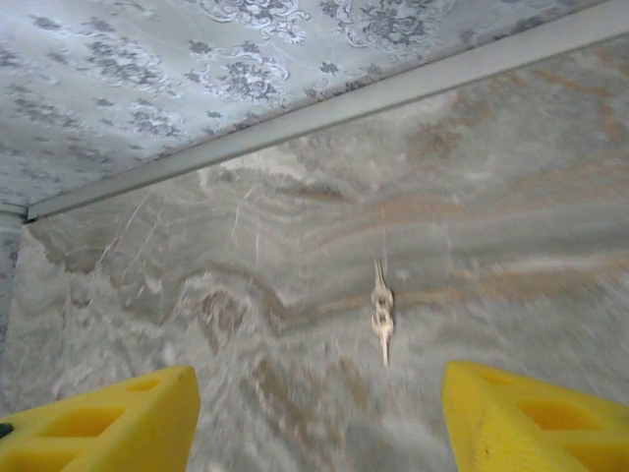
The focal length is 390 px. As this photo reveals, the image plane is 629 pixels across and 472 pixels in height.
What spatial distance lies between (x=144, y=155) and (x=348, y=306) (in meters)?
0.292

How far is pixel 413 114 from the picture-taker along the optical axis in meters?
0.245

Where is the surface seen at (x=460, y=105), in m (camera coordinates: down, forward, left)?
(-0.078, 0.227, -0.086)

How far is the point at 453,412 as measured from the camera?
8.8 cm

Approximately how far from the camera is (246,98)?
30.3 centimetres

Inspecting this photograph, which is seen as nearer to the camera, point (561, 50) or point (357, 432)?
point (561, 50)

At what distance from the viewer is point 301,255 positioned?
27.4 centimetres

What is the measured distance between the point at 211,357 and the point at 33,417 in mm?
250

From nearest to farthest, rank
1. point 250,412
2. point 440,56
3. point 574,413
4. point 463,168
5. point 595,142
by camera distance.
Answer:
point 574,413
point 595,142
point 463,168
point 440,56
point 250,412

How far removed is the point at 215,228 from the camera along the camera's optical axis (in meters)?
0.328

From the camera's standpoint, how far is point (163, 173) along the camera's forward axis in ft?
1.330

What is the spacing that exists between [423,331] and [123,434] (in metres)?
0.183

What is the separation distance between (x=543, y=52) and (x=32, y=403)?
612 millimetres

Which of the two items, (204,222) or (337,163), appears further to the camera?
(204,222)

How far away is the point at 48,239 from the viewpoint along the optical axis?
509 mm

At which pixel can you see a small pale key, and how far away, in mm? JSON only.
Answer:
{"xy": [381, 313], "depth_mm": 234}

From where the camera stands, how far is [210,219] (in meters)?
0.334

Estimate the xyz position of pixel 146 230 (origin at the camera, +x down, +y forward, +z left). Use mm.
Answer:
(-6, 385, 170)
